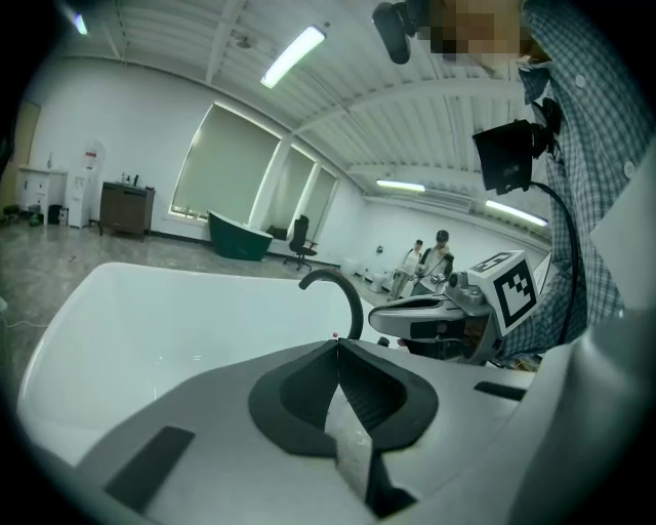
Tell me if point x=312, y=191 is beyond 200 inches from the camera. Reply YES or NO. NO
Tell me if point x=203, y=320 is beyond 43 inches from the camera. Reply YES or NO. NO
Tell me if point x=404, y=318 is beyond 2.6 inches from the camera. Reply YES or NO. YES
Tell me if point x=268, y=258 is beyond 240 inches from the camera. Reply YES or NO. NO
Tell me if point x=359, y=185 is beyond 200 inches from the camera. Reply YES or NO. NO
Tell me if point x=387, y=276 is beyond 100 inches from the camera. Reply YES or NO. YES
